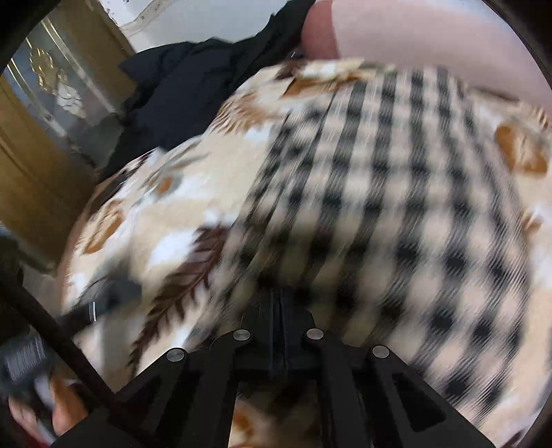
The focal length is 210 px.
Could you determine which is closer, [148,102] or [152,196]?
[152,196]

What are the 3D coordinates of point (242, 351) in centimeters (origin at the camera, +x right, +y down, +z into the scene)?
(-1.1, 4.3, 7.1)

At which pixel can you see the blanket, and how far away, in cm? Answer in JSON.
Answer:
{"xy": [166, 214], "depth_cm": 23.6}

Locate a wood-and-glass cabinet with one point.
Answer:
(52, 103)

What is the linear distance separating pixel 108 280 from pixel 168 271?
0.460ft

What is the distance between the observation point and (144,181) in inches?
13.96

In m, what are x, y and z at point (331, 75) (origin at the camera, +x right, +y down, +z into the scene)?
(0.113, -0.310, 0.308)

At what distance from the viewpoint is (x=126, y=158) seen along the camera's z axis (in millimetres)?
455

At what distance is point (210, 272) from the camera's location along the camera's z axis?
19.4 cm

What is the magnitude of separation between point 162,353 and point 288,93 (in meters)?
0.431

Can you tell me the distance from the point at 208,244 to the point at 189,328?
8.6cm

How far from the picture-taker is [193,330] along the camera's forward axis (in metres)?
0.167

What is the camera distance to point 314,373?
63 millimetres

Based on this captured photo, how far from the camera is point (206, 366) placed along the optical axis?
58 millimetres

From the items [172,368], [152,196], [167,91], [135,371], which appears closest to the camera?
[172,368]

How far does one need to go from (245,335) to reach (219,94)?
42.6 centimetres

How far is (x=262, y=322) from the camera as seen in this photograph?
0.295 feet

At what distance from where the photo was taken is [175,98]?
1.043 feet

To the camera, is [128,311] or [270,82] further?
[270,82]
